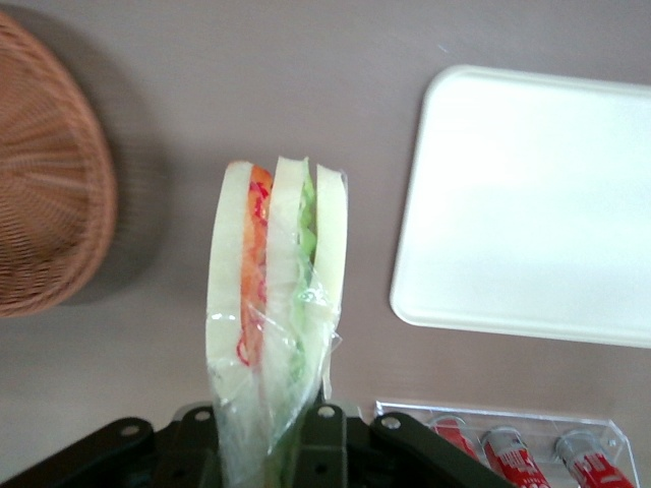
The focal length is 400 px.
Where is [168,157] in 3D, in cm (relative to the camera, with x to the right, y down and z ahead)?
(-15.7, -9.1, 38.7)

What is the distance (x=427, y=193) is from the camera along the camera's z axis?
39.5 cm

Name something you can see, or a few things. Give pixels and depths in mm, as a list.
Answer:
- wrapped wedge sandwich (276, 315): 118 mm
- tray (530, 199): 398 mm
- basket (46, 172): 380 mm

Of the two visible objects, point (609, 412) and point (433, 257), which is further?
point (609, 412)

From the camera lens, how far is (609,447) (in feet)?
1.646

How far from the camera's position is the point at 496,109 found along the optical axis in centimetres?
36.7

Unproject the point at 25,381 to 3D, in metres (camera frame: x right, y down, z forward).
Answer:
(-0.375, 0.164, 0.486)

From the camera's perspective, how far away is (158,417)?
0.504 meters

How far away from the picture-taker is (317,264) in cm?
12.7

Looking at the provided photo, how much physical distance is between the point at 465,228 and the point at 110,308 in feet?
1.321

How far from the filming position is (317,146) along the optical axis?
1.258 ft

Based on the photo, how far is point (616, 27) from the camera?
1.130ft

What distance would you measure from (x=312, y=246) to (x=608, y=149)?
38.5cm

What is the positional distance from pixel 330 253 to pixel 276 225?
0.020 m

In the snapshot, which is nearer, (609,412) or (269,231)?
(269,231)

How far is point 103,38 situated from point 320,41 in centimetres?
19.5

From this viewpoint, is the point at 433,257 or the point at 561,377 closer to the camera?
the point at 433,257

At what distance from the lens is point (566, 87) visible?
360 mm
